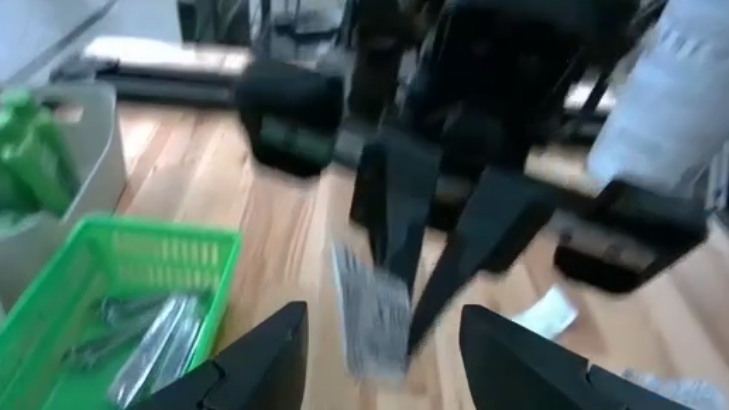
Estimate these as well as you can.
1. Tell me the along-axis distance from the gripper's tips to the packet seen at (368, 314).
About 9 millimeters.
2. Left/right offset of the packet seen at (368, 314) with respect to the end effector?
Left: 4 millimeters.
